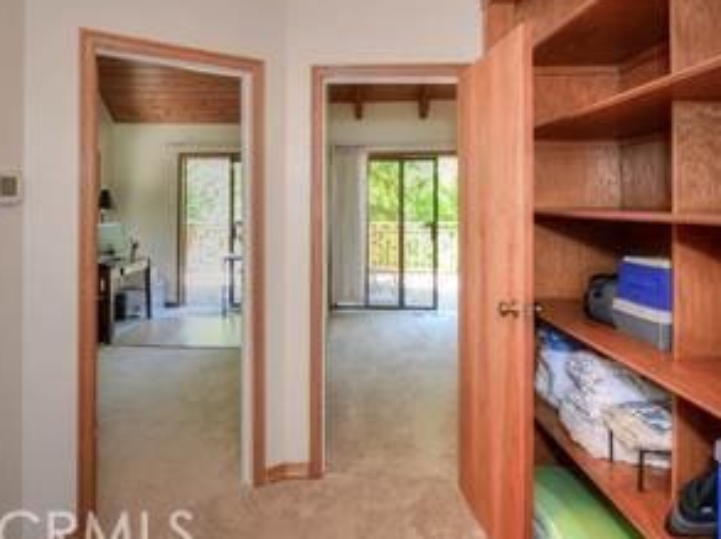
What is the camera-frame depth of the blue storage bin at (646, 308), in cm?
168.7
